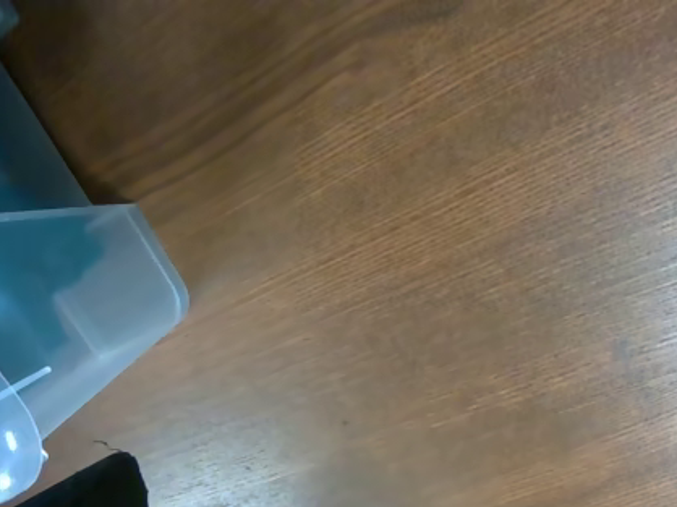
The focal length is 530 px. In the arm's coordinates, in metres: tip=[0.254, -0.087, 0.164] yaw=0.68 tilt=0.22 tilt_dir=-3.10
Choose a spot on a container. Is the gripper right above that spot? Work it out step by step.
Container: at (33, 290)
Spot straight below the gripper: (459, 257)
Error right in the image ≈ -0.190 m
Error up in the image ≈ -0.011 m
Image right, in the arm's axes = (cos(yaw), sin(yaw)) = (cos(0.68), sin(0.68)) = (0.778, 0.629)
Image up, in the arm's axes = (-sin(yaw), cos(yaw)) = (-0.629, 0.778)
Move = error right × image right + error up × image up = -0.190 × (0.778, 0.629) + (-0.011) × (-0.629, 0.778) = (-0.141, -0.128) m
New position = tip + move = (0.254, -0.087) + (-0.141, -0.128) = (0.113, -0.215) m
Length of the move = √((-0.141)² + (-0.128)²) = 0.190 m
Lined up (within 0.02 m)? 0.190 ≥ 0.02, so no
